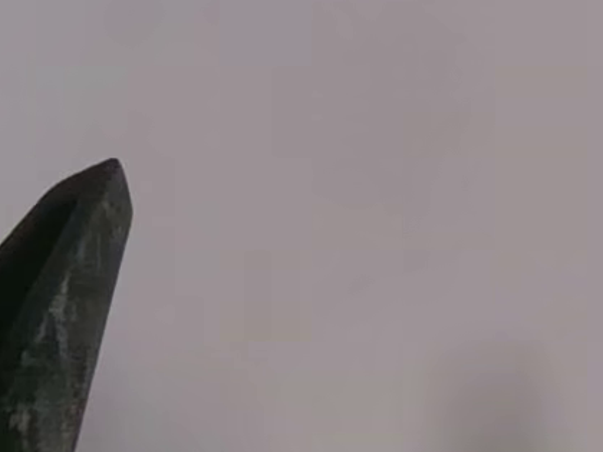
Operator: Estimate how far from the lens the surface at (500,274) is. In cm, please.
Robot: About 24.1 cm.
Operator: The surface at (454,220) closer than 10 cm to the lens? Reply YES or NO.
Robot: NO.
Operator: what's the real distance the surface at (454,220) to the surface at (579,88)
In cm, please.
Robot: About 5.7 cm.
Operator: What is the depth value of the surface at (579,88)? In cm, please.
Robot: About 26.8 cm.
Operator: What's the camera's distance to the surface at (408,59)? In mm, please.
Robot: About 291 mm.
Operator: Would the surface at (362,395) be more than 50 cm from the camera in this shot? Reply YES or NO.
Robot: NO.
